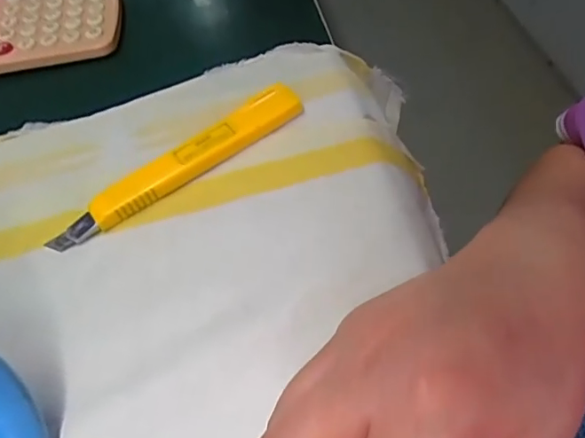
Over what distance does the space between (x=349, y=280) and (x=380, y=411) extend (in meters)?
0.08

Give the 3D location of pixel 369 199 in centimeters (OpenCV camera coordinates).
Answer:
(3.6, -0.9, 23.9)

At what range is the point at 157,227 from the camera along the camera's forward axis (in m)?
0.25

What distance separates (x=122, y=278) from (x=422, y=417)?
15.2cm

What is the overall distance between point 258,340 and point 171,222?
75 millimetres

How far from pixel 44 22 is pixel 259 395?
273 mm

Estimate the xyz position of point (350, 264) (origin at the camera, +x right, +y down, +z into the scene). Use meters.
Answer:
(0.025, 0.019, 0.222)

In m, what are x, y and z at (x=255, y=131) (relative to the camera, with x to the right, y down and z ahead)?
(-0.018, -0.045, 0.269)

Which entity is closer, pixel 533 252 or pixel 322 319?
pixel 533 252

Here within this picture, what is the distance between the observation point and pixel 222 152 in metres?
0.27

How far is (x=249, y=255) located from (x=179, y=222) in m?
0.04

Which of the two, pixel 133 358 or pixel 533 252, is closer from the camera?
pixel 533 252

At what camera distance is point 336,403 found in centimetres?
15.1

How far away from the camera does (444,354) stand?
0.477 feet

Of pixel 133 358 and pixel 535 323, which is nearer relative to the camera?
pixel 535 323

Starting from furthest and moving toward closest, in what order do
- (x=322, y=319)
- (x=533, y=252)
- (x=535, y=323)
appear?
(x=322, y=319) > (x=533, y=252) > (x=535, y=323)

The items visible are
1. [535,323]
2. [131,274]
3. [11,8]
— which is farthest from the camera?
[11,8]

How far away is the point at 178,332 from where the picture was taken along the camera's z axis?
0.22 meters

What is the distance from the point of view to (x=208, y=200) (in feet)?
0.86

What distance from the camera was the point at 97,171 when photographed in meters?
0.28

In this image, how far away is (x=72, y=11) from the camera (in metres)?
0.34

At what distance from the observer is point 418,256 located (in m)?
0.23

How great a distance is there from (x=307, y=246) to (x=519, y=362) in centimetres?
10.7
